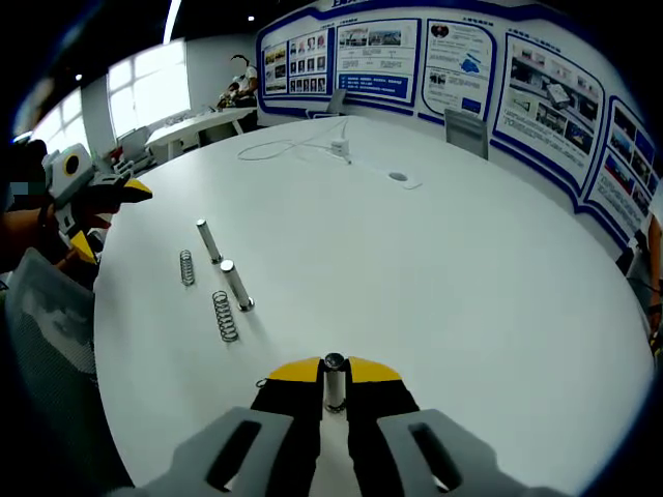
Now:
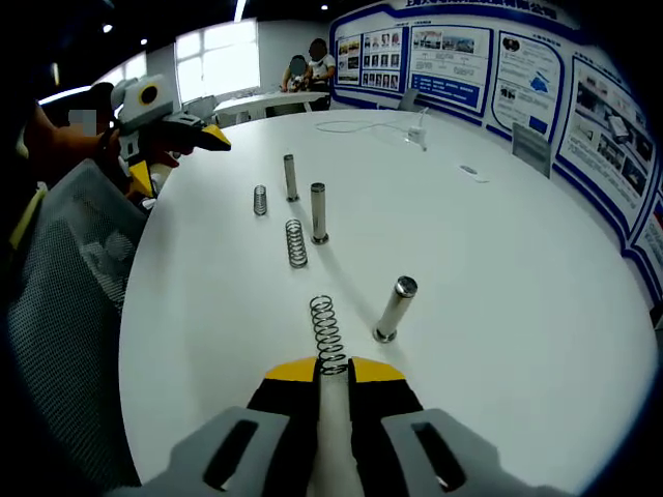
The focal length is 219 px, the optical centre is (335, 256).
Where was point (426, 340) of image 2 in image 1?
hidden
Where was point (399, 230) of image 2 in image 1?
[322, 277]
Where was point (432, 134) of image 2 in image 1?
[357, 142]
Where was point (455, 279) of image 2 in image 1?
[385, 319]
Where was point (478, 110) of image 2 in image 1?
[408, 100]
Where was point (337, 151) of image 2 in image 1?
[258, 186]
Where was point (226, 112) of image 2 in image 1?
[158, 143]
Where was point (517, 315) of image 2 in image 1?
[458, 339]
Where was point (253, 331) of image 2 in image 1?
[209, 408]
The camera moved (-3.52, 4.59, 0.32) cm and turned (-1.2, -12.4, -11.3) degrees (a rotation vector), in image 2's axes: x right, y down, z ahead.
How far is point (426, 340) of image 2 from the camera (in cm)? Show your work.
Same point in image 1: hidden, so can't triangulate
Depth by eye ~ 14.0 cm
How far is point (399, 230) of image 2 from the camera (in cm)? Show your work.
Same point in image 1: (322, 277)
Lens distortion: small
Corrected for the turn = (322, 277) rotated by (1.2, 12.4, 11.3) degrees = (366, 274)
Parallax in y = 274 - 230 = 44 px
Pixels from centre = 274 - 256 = 18 px
Depth = (focal length * move down - pixels from centre * move ahead) / parallax = (219 * 4.59 - 18 * 0.32) / 44 = (1005.21 - 5.76) / 44 = 999.45 / 44 = 22.7 cm
